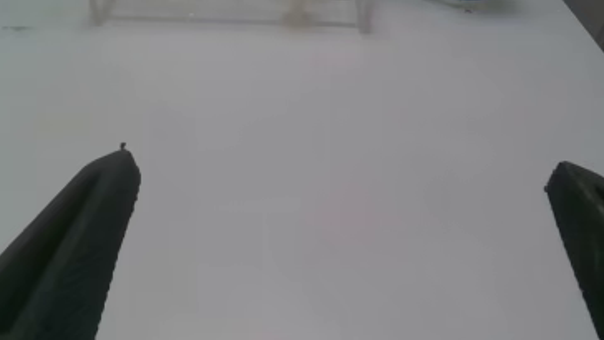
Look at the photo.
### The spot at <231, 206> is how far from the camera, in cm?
31.1 cm

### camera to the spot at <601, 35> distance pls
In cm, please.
160.3 cm

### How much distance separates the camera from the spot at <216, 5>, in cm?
48.5 cm

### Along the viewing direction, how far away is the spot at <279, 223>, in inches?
11.9 in

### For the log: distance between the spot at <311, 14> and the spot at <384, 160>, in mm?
190 mm

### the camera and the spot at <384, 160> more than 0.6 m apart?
no

